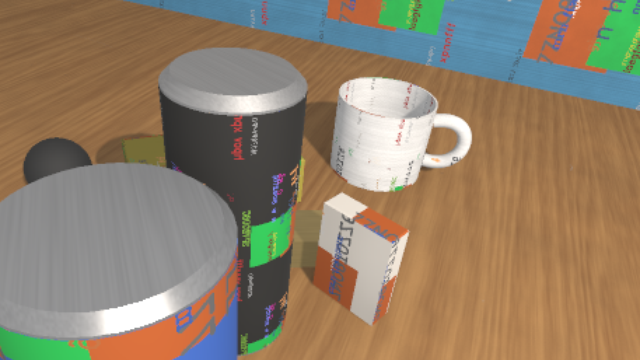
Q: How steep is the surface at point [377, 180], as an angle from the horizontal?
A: 89 degrees
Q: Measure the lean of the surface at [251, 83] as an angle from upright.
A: 90 degrees
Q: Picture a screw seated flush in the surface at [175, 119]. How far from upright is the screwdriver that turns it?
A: 90 degrees
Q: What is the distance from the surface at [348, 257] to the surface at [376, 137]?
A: 0.119 m
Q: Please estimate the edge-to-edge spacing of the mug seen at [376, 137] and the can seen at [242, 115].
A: 0.126 m
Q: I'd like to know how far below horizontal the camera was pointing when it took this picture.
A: 33 degrees
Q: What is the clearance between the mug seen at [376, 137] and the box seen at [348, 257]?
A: 0.097 m
